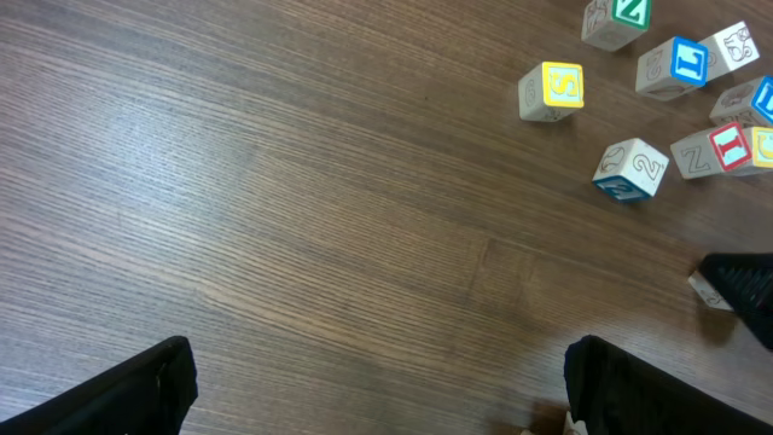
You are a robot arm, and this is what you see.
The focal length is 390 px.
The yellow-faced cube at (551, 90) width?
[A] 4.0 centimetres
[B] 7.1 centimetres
A
